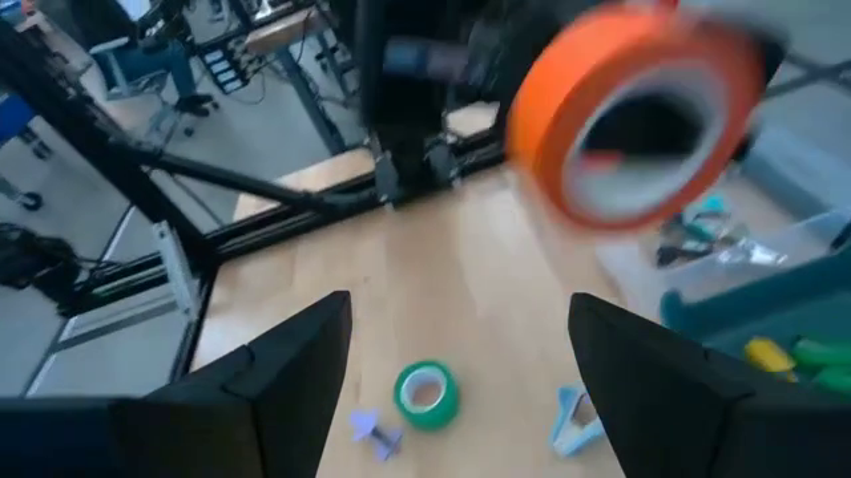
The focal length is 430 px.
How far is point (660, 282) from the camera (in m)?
0.424
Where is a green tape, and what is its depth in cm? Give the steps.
Location: (430, 410)
Endpoints: (426, 361), (426, 429)
Size in the image = 429 - 361 = 68 px
Real size ≈ 6.1 cm
Depth = focal length * real size / size in the image = 430 * 6.1 / 68 = 38.6 cm
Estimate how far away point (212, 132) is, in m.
3.254
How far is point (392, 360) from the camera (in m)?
0.471
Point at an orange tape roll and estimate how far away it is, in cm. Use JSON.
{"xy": [633, 52], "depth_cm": 10.2}
